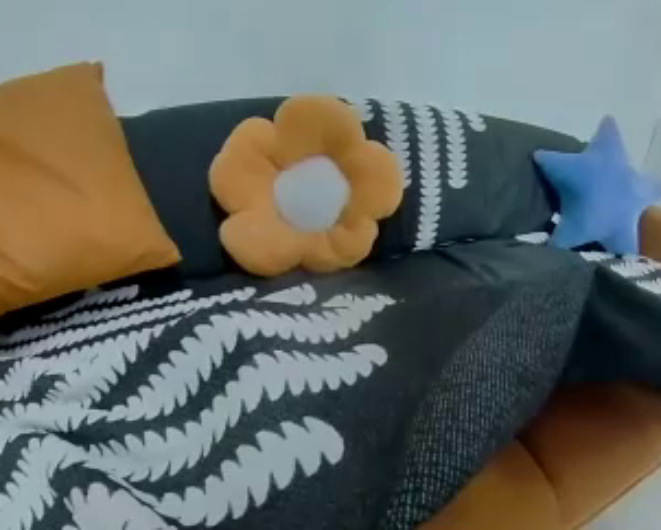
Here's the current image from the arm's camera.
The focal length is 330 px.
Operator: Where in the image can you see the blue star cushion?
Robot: (x=600, y=196)
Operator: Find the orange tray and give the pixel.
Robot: Not in view.
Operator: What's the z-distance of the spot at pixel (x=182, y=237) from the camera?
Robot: Approx. 53.6 centimetres.
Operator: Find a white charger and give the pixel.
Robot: Not found.
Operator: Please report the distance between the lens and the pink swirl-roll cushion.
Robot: Not found.
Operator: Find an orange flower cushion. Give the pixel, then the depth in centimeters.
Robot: (x=307, y=191), 54.2 centimetres
